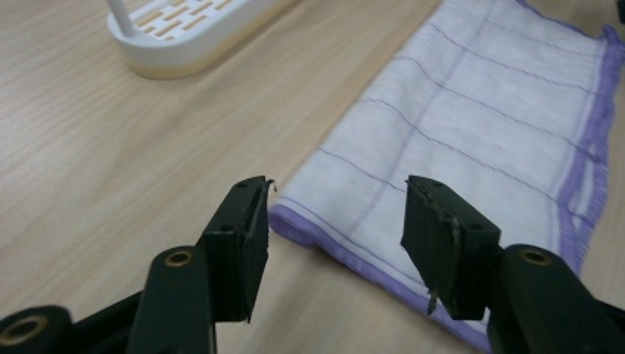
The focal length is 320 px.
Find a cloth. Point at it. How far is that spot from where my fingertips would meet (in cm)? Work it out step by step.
Where the fingertips would meet: at (339, 198), depth ~ 11.4 cm
Cloth: at (482, 114), depth ~ 20.4 cm
Forward = object depth - fingertip depth = 20.4 - 11.4 = 9.0 cm
Right of the fingertips ~ 9.9 cm
Down from the fingertips ~ -4.8 cm
Straight-line distance = sqrt(forward**2 + right**2 + down**2) = sqrt(9.0**2 + 9.9**2 + (-4.8)**2) = 14.2 cm
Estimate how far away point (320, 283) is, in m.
0.143
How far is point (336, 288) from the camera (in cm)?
14.2
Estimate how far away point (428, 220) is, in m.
0.083
